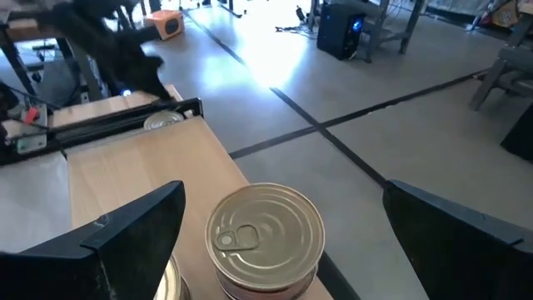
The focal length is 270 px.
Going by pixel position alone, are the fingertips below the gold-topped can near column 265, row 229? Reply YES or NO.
NO

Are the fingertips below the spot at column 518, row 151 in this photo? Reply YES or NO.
YES

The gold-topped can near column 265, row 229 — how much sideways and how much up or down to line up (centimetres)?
1.0 left, 7.3 down

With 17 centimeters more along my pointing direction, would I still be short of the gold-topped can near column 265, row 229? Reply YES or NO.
NO

